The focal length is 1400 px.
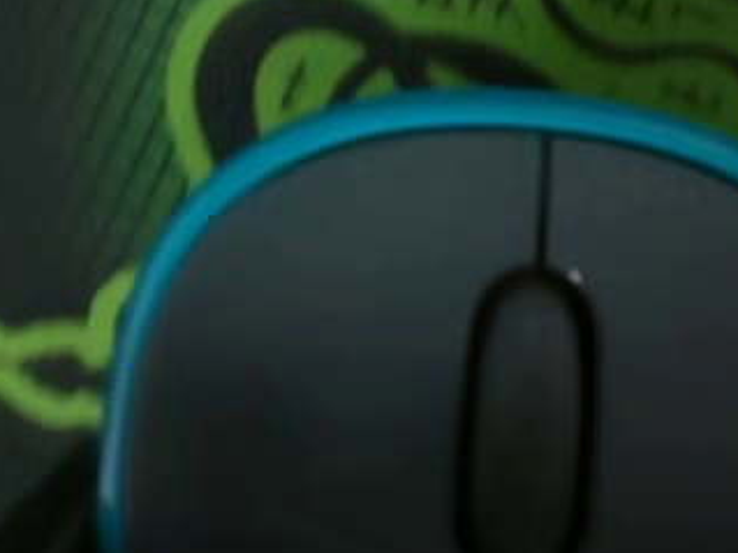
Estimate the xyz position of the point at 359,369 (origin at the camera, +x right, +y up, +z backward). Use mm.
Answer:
(-1, -7, -106)

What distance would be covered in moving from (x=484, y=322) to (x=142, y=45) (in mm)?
89

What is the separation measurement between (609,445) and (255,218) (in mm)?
32

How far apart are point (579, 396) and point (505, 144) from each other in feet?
0.064

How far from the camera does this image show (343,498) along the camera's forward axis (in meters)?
0.107

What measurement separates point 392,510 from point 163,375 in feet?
0.066

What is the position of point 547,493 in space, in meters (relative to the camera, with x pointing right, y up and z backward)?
(0.013, -0.016, -0.106)

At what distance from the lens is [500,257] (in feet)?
0.343

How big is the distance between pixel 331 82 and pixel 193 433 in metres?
0.081

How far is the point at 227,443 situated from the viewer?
0.107 m

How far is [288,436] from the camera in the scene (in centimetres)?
10.7

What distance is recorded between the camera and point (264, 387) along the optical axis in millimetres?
107

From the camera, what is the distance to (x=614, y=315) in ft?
0.344

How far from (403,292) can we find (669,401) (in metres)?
0.022

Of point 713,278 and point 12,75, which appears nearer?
point 713,278

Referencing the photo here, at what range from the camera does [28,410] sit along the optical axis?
18.9 cm

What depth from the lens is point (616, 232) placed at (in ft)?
0.344

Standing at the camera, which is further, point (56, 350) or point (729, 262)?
point (56, 350)

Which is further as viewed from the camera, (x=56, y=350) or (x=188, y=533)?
(x=56, y=350)

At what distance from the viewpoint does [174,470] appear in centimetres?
10.8

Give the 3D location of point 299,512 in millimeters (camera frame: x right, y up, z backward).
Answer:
(-5, -18, -107)
